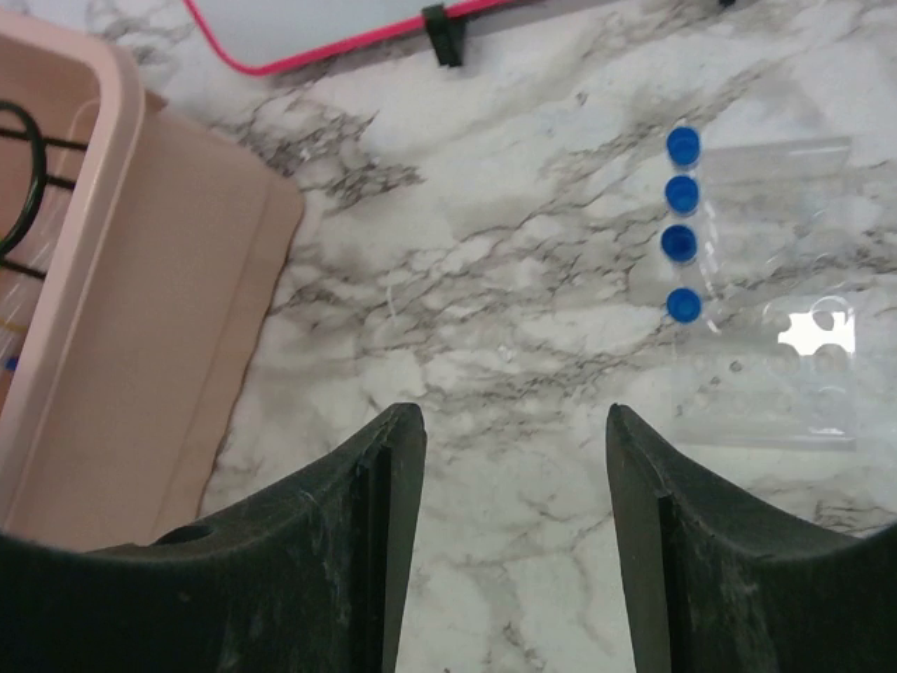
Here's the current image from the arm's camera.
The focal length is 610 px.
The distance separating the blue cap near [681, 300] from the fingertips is 102 millimetres.
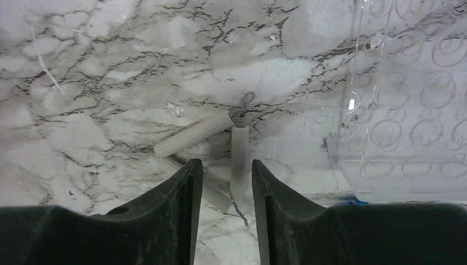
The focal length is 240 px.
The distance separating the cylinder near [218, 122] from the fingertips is 26 millimetres.
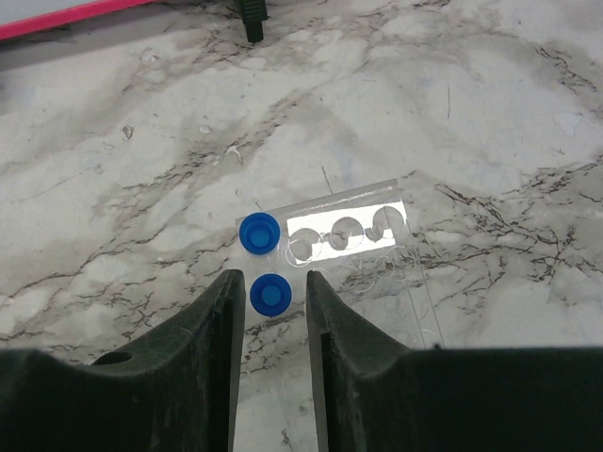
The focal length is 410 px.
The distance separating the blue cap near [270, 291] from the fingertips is 25 millimetres.
